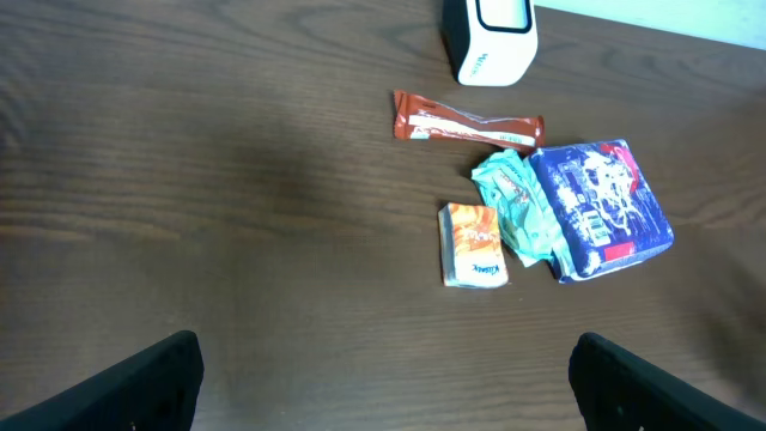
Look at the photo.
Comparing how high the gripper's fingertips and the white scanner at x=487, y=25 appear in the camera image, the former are lower.
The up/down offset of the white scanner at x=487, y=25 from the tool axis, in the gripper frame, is 2.9 inches up.
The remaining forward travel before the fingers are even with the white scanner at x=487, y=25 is 15.0 inches.
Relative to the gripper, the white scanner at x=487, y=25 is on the right.
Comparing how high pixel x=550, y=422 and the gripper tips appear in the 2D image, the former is lower.
